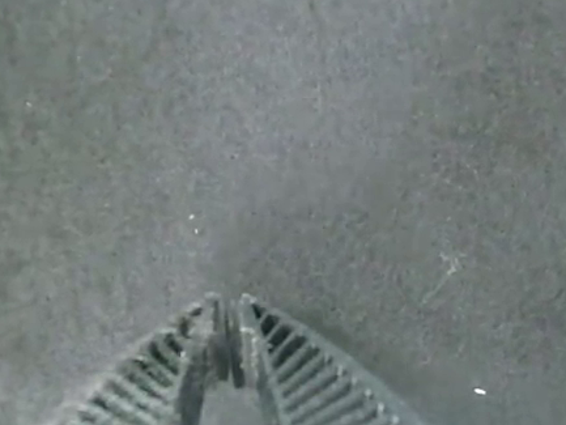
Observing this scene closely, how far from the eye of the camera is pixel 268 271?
0.431 feet

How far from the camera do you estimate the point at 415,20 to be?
134mm

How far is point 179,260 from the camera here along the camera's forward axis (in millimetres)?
129

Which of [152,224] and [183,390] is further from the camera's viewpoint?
[152,224]

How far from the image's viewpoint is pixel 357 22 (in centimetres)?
13.2

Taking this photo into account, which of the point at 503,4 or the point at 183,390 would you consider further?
the point at 503,4

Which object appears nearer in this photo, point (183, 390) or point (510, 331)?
point (183, 390)

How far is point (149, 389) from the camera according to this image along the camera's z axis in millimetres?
97

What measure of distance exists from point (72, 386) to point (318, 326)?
0.06 metres

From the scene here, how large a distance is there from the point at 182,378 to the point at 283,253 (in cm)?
4.1

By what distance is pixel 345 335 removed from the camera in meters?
0.13

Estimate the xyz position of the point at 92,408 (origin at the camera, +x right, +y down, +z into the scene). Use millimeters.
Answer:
(-30, 31, 92)

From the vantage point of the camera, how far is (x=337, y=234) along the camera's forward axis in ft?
0.44

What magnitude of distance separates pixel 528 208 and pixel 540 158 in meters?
0.01

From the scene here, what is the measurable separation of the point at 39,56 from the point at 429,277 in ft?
0.32

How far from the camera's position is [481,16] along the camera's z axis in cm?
13.5

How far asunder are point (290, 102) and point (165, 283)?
0.158 ft

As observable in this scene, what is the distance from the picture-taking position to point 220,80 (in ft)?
0.42

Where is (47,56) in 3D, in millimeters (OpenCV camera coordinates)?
(-49, -33, 126)

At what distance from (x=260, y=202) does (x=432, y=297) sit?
45 millimetres

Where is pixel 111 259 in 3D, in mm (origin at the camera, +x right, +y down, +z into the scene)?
(-37, 10, 128)
